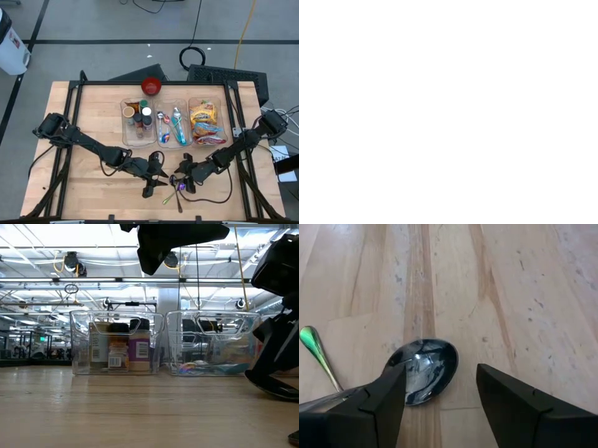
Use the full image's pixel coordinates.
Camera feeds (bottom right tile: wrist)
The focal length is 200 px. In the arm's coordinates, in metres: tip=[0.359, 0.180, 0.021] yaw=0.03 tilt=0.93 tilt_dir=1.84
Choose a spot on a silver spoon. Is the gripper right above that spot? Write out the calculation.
Silver spoon: at (423, 370)
Where the gripper would land: (444, 376)
Gap right in the image ≈ -0.011 m
Gap up in the image ≈ 0.004 m
Image right, in the arm's axes = (cos(yaw), sin(yaw)) = (cos(0.03), sin(0.03)) = (1.000, 0.030)
Image up, in the arm's axes = (-sin(yaw), cos(yaw)) = (-0.030, 1.000)
Move = gap right · image right + gap up · image up = -0.011 · (1.000, 0.030) + 0.004 · (-0.030, 1.000) = (-0.011, 0.004) m
New position = tip + move = (0.359, 0.180) + (-0.011, 0.004) = (0.348, 0.184) m
Distance to move = √((-0.011)² + 0.004²) = 0.012 m
Lined up (within 0.02 m)? 0.012 < 0.02, so yes
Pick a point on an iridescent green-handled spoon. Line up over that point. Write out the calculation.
Iridescent green-handled spoon: at (316, 351)
Where the gripper would land: (444, 376)
Gap right in the image ≈ -0.099 m
Gap up in the image ≈ 0.031 m
Image right, in the arm's axes = (cos(yaw), sin(yaw)) = (cos(0.03), sin(0.03)) = (1.000, 0.030)
Image up, in the arm's axes = (-sin(yaw), cos(yaw)) = (-0.030, 1.000)
Move = gap right · image right + gap up · image up = -0.099 · (1.000, 0.030) + 0.031 · (-0.030, 1.000) = (-0.100, 0.028) m
New position = tip + move = (0.359, 0.180) + (-0.100, 0.028) = (0.259, 0.208) m
Distance to move = √((-0.100)² + 0.028²) = 0.104 m
Lined up before the move (within 0.02 m)? 0.104 ≥ 0.02, so no
